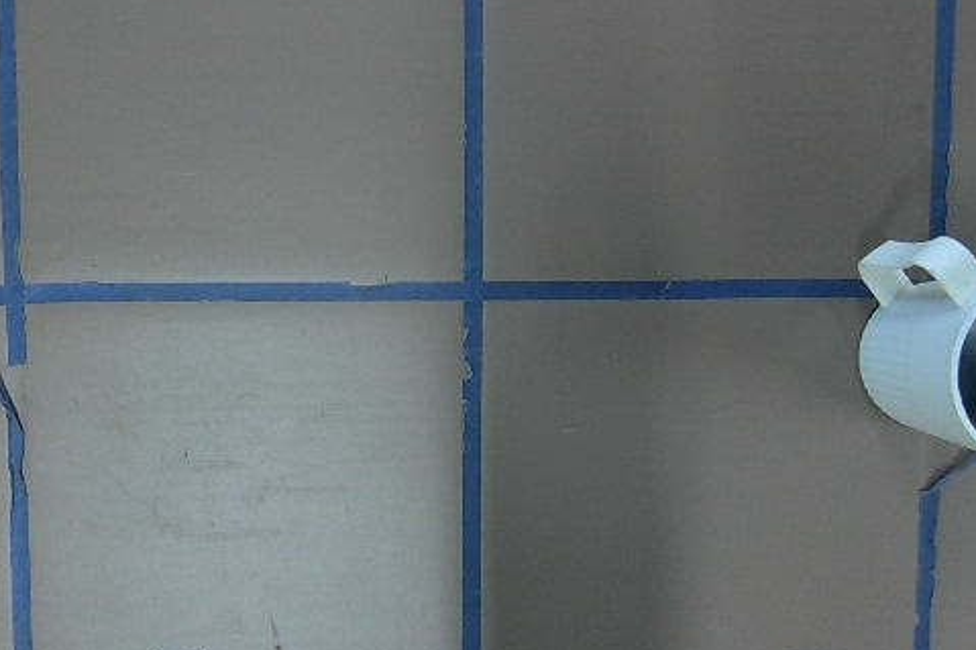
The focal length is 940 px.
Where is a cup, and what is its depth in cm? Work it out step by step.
Position in the image: (958, 345)
Opposite edges: (958, 243), (958, 443)
Size in pixels = 443 − 243 = 200 px
Physical size ≈ 8.7 cm
Distance = focal length × physical size ÷ size in pixels = 940 × 8.7 ÷ 200 = 40.9 cm
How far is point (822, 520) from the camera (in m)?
0.498
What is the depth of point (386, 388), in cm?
49.5
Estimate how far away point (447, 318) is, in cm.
49.3
